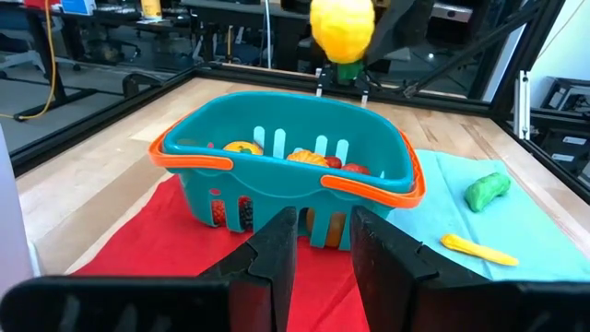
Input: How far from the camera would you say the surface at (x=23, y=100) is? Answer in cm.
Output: 263.2 centimeters.
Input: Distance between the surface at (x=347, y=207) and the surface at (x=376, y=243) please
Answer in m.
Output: 0.167 meters.
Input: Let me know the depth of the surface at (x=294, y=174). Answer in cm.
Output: 22.5 centimeters.
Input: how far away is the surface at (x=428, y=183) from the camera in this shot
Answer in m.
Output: 0.417 meters.
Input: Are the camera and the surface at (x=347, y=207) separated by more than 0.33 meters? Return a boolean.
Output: False
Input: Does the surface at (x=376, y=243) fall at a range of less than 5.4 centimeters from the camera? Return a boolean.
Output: False
